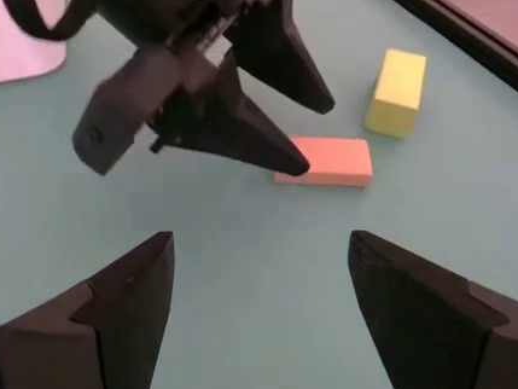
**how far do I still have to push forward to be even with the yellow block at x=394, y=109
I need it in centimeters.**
16.9 centimeters

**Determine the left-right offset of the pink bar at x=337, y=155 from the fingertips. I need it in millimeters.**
63 millimeters to the right

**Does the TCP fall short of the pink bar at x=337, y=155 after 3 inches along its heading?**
Yes

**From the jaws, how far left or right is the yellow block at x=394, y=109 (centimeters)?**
10.6 centimeters to the right

